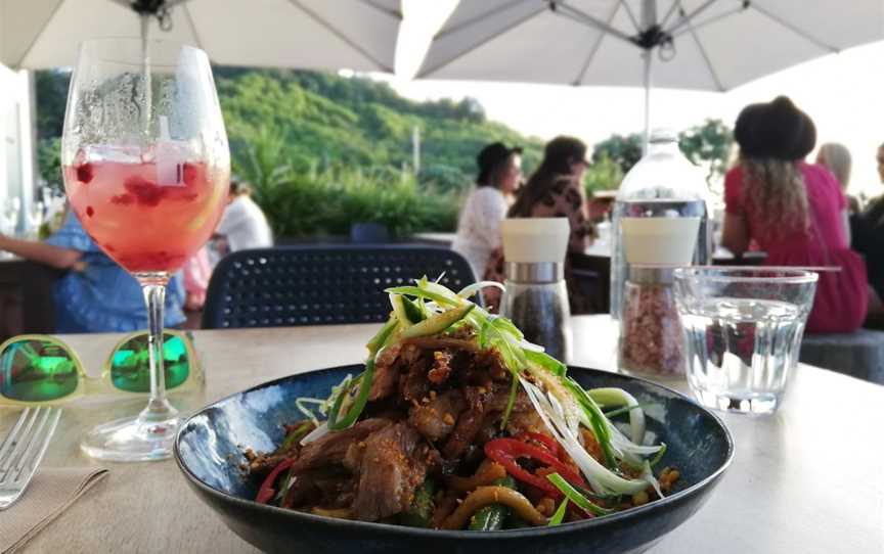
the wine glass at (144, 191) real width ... 9 cm
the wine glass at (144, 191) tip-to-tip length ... 22 cm
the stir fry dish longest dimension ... 17 cm
